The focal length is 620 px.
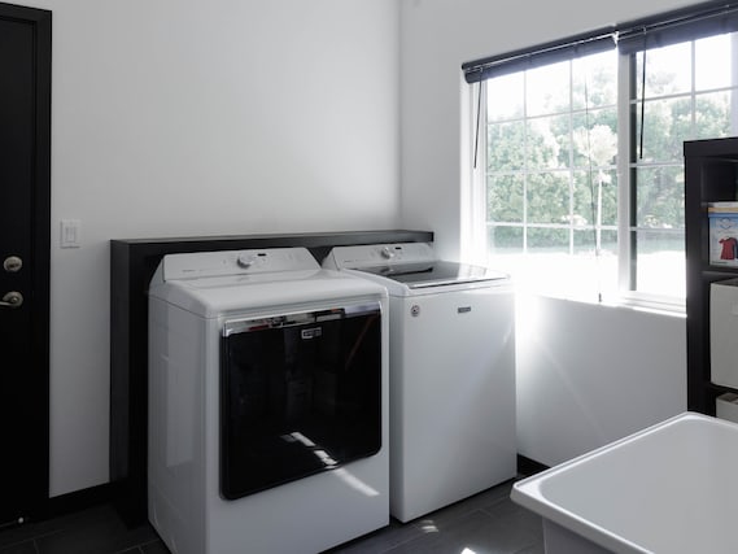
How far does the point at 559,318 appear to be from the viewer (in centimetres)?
283

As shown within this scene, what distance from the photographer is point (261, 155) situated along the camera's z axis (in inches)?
124

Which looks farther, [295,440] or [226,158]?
[226,158]

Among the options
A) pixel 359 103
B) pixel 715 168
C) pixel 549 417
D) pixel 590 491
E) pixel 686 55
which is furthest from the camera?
pixel 359 103

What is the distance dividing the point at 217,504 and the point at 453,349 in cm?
114

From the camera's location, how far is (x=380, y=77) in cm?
359

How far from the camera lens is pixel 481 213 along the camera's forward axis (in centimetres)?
335

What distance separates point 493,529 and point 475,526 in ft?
0.26

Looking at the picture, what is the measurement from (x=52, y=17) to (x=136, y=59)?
348mm

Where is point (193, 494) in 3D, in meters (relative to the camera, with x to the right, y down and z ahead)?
(-0.60, 0.75, 2.16)

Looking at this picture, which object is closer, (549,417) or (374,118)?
(549,417)

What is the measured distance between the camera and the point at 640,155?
259 cm

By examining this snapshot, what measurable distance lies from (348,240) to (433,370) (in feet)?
2.62

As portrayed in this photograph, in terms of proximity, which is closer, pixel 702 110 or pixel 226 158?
pixel 702 110

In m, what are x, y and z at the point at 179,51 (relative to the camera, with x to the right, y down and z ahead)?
(-0.87, -1.04, 2.88)

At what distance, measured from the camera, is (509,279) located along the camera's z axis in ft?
9.50

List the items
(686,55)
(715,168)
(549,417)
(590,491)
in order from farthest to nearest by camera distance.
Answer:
(549,417), (686,55), (715,168), (590,491)

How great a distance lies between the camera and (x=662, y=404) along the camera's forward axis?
244cm

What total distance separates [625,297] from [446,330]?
80cm

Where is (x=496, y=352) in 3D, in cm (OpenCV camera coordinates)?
(59, 35, 284)

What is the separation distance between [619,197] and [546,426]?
1.12 m

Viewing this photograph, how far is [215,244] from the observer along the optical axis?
264 centimetres

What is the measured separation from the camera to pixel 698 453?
3.95ft
